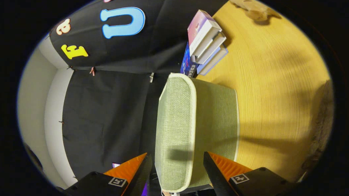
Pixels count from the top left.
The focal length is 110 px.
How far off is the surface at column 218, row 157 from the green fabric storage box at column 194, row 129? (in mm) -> approximately 68mm
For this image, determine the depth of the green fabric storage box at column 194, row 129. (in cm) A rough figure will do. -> approximately 17cm
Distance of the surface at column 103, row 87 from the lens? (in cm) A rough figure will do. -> approximately 102cm
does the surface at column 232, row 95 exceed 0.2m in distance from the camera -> yes
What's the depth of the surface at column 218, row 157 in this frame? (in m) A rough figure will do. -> approximately 0.11m
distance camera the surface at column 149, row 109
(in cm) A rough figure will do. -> approximately 102cm
